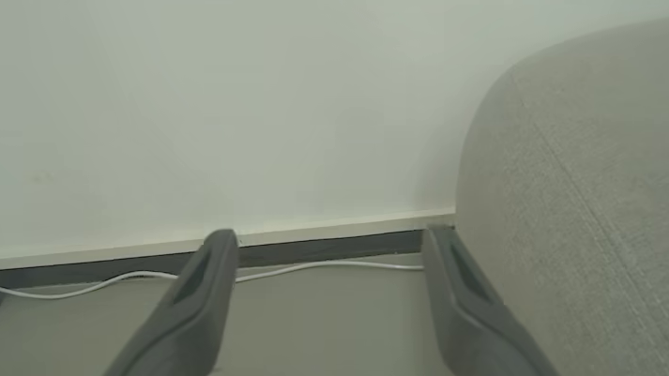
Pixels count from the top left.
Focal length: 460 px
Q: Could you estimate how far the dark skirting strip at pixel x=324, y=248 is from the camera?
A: Roughly 680 millimeters.
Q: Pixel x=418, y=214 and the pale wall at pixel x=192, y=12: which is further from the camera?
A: Pixel x=418, y=214.
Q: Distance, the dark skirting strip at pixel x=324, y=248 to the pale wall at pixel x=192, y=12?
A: Roughly 369 millimeters.
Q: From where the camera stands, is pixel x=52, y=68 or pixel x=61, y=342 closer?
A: Pixel x=52, y=68.
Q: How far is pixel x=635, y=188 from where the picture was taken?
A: Roughly 202 millimeters.
